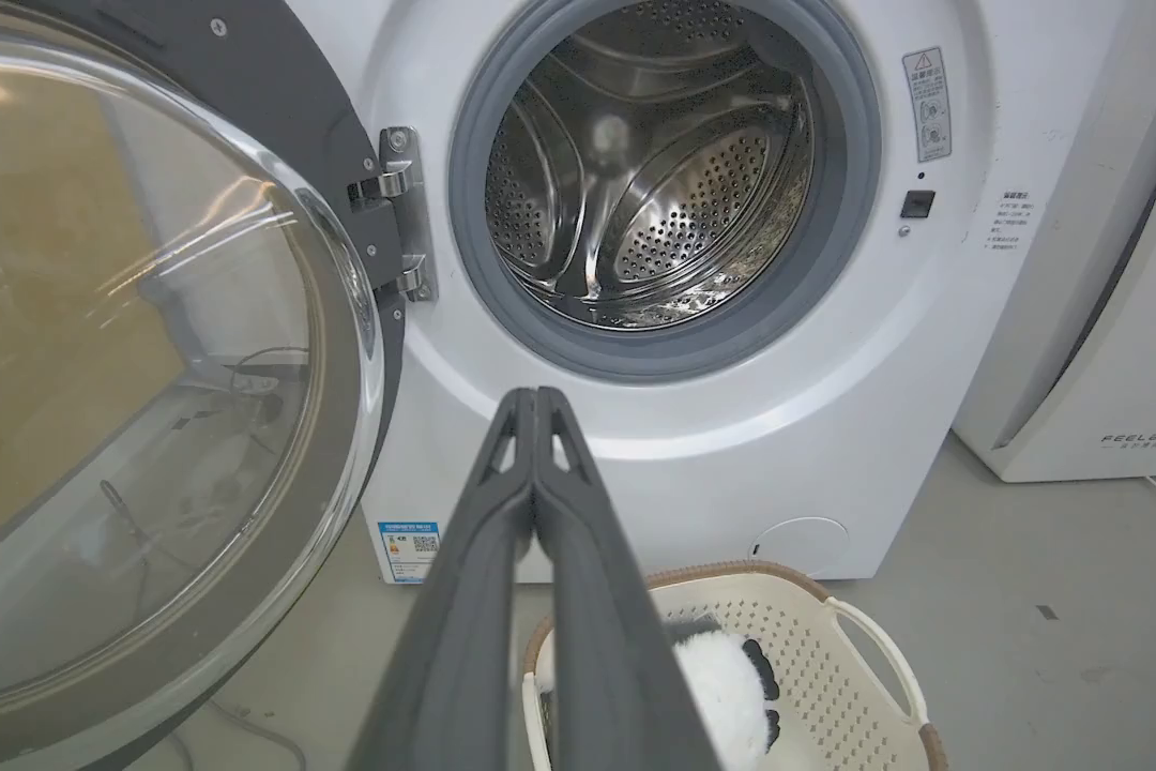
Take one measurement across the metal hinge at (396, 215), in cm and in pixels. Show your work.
Real size: about 12.8 cm
Endpoints: (385, 129), (408, 298)
Size in pixels = sqrt((408 - 385)^2 + (298 - 129)^2) = 171 px
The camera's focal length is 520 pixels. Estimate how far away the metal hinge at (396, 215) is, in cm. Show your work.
Depth = focal length * real size / size in pixels = 520 * 12.8 / 171 = 38.9 cm
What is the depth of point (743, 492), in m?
0.550
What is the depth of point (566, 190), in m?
0.769
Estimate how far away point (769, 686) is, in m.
0.457
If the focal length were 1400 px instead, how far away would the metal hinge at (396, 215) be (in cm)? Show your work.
Depth = focal length * real size / size in pixels = 1400 * 12.8 / 171 = 104.8 cm
